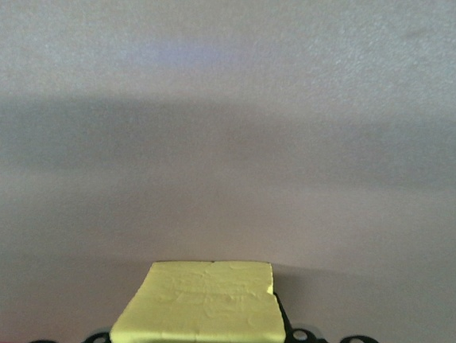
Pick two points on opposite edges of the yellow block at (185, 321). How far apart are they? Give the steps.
Physical size ≈ 6.0 cm
Opposite edges: (117, 321), (282, 321)
Size in pixels = 282 − 117 = 165 px
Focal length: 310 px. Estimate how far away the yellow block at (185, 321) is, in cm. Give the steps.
Distance from the camera = focal length × physical size ÷ size in pixels = 310 × 6.0 ÷ 165 = 11.3 cm
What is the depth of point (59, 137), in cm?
14.4
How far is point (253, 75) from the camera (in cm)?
13.0
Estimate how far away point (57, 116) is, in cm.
14.1
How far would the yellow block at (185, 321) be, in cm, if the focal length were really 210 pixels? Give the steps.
Distance from the camera = focal length × physical size ÷ size in pixels = 210 × 6.0 ÷ 165 = 7.6 cm
